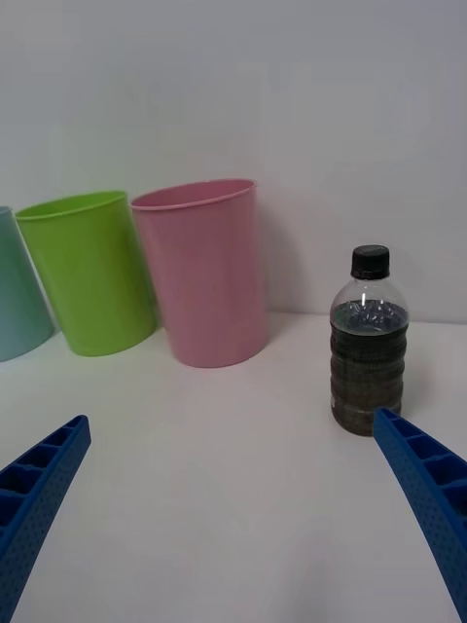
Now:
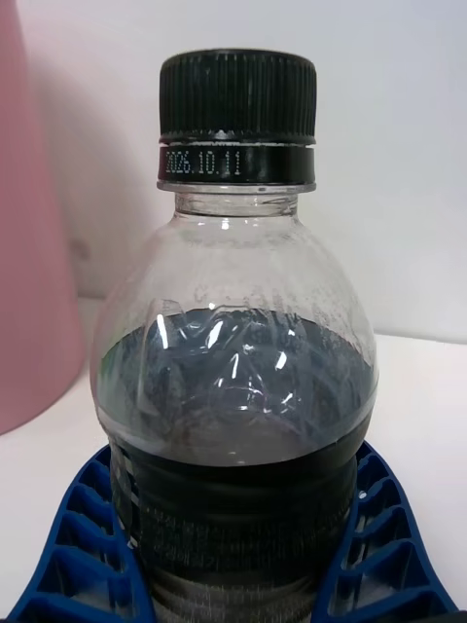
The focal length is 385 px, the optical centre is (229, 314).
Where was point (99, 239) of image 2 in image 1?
[275, 277]
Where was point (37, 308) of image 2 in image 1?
[257, 304]
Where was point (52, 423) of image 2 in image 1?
[260, 361]
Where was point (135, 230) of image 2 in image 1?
[295, 270]
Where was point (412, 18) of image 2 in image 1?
[432, 159]
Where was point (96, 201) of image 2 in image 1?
[275, 257]
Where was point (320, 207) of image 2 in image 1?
[399, 250]
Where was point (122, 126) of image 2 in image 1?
[290, 219]
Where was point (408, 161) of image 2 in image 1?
[445, 221]
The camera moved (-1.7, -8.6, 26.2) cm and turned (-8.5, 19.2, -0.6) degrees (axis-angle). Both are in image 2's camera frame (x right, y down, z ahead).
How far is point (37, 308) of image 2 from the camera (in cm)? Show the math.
Match in image 1: (257, 304)
Lens distortion: small
Without the rotation = (257, 304) rotated by (8.5, -19.2, 0.6) degrees = (125, 244)
Disparity in x = 125 - 37 = 88 px
Pixels from centre = 125 - 229 = -104 px
Depth = (focal length * move right - pixels from centre * move ahead) / disparity = (385 * (-1.7) - (-104) * 26.2) / 88 = (-654.5 - (-2724.8)) / 88 = 2070.3 / 88 = 23.5 cm
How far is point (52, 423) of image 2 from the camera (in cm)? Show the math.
Match in image 1: (260, 361)
Lens distortion: small
Without the rotation = (260, 361) rotated by (8.5, -19.2, 0.6) degrees = (129, 303)
Disparity in y = 303 - 423 = -120 px
Pixels from centre = 303 - 314 = -11 px
Depth = (focal length * move down - pixels from centre * move ahead) / disparity = (385 * (-8.6) - (-11) * 26.2) / (-120) = (-3311 - (-288.2)) / (-120) = -3022.8 / (-120) = 25.2 cm
